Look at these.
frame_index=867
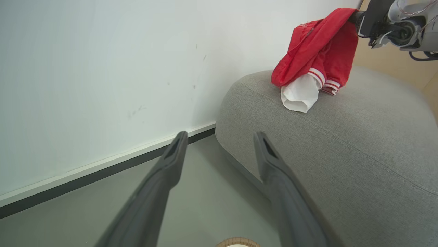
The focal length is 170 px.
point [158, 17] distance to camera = 37 centimeters
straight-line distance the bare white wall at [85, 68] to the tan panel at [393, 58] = 151 centimeters
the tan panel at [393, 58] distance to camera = 94 centimeters
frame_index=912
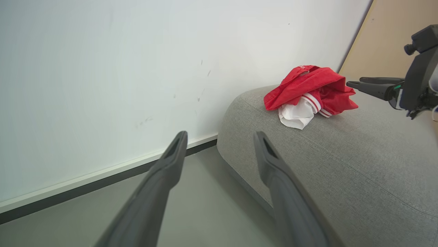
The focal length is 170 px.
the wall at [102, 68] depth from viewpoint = 36 centimeters
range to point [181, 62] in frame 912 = 47 centimeters
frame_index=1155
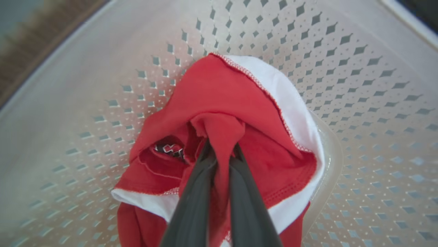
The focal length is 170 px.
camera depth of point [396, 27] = 10 centimeters
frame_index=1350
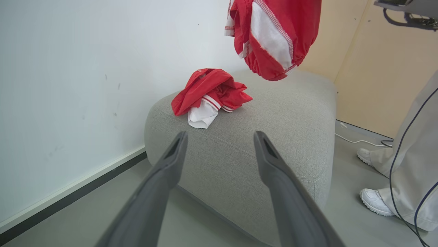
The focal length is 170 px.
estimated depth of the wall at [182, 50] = 68 centimeters
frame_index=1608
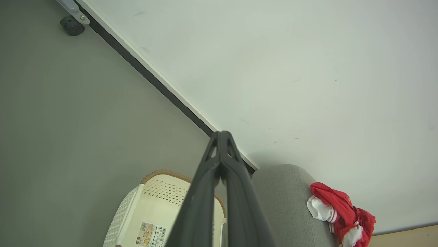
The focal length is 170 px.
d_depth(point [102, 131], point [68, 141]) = 7 centimeters
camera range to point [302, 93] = 62 centimeters
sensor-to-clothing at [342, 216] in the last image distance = 52 centimeters
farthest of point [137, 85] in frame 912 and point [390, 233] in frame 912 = point [137, 85] in frame 912
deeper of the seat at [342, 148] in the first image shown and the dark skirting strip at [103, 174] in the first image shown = the dark skirting strip
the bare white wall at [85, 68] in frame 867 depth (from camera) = 33 centimeters
